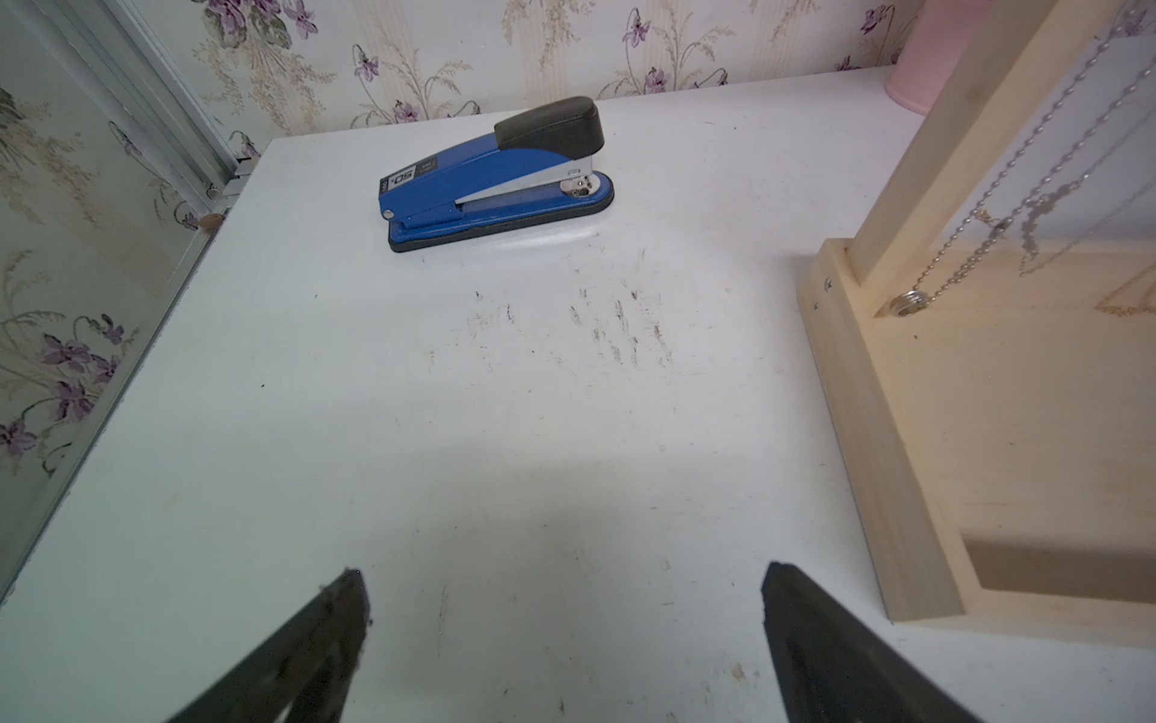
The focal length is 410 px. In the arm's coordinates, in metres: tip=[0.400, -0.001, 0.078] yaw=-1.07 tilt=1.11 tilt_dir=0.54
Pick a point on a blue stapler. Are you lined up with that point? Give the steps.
Blue stapler: pixel (519, 176)
Spot straight below the gripper: (583, 621)
Offset right in the picture ~ -0.035 m
Offset up in the picture ~ 0.222 m
Picture right, in the arm's axes = (cos(yaw), sin(yaw)) = (cos(-1.07), sin(-1.07)) = (0.480, -0.877)
Picture up, in the arm's axes = (-sin(yaw), cos(yaw)) = (0.877, 0.480)
Move = offset right * picture right + offset up * picture up = -0.035 * (0.480, -0.877) + 0.222 * (0.877, 0.480) = (0.178, 0.137) m
Target = tip + move = (0.400, -0.001) + (0.178, 0.137) = (0.578, 0.136) m
Length of the move = sqrt(0.178**2 + 0.137**2) = 0.225 m
Lined up (within 0.02 m)? 0.225 >= 0.02, so no
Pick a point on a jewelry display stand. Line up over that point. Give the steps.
Jewelry display stand: pixel (993, 395)
Spot straight below the gripper: (583, 621)
Offset right in the picture ~ 0.189 m
Offset up in the picture ~ 0.080 m
Picture right, in the arm's axes = (cos(yaw), sin(yaw)) = (cos(-1.07), sin(-1.07)) = (0.480, -0.877)
Picture up, in the arm's axes = (-sin(yaw), cos(yaw)) = (0.877, 0.480)
Move = offset right * picture right + offset up * picture up = 0.189 * (0.480, -0.877) + 0.080 * (0.877, 0.480) = (0.161, -0.127) m
Target = tip + move = (0.400, -0.001) + (0.161, -0.127) = (0.561, -0.128) m
Length of the move = sqrt(0.161**2 + (-0.127)**2) = 0.205 m
Lined up already (within 0.02 m)? 0.205 >= 0.02, so no
